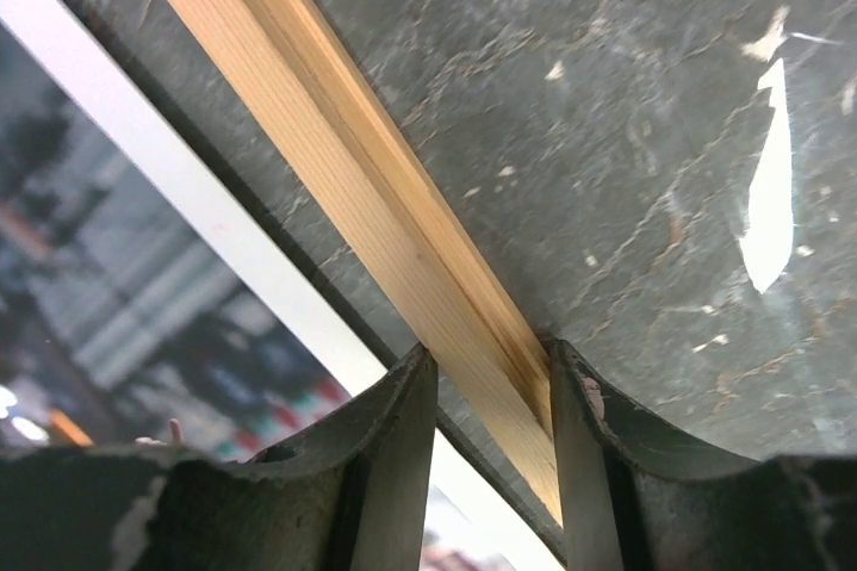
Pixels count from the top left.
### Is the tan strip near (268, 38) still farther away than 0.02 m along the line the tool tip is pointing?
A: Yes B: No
A

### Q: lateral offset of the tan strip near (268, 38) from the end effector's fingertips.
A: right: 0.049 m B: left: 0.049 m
B

